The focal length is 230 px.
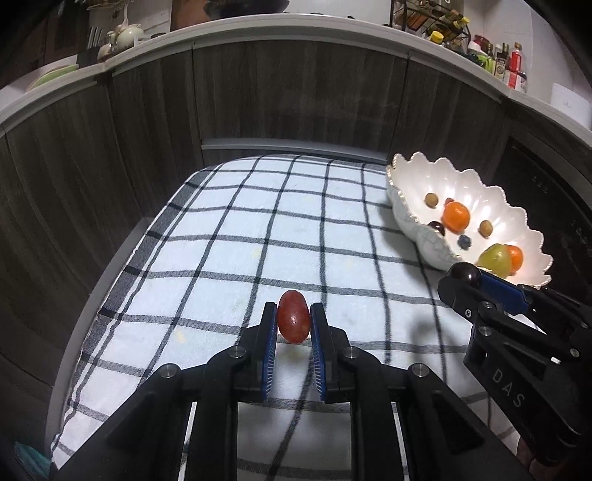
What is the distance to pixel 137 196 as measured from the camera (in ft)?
2.620

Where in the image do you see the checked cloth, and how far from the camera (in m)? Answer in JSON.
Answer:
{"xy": [259, 229], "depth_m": 0.261}

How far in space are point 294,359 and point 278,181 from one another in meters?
0.262

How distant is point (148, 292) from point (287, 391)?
158 mm

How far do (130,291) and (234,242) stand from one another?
0.126 meters

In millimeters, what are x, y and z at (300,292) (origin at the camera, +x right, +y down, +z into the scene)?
(7, 37, 206)

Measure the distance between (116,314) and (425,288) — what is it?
0.320 meters

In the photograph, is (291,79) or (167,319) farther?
(291,79)

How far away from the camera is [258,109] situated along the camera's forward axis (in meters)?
0.552

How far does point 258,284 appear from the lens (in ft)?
0.685

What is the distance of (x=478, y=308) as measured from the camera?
0.086m

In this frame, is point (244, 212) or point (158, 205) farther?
point (158, 205)

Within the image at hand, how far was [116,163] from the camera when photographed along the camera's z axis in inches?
24.86

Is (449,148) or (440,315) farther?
(449,148)

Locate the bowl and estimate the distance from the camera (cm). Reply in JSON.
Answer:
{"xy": [410, 174], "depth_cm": 31.3}

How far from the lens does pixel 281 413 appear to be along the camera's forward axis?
0.132 m

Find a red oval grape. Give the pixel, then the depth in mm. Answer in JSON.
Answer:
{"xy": [294, 321], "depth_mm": 111}

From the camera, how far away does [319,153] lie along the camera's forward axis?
0.631 metres

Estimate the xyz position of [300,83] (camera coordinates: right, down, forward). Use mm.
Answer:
(19, -452, 486)

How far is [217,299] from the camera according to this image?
19.4cm
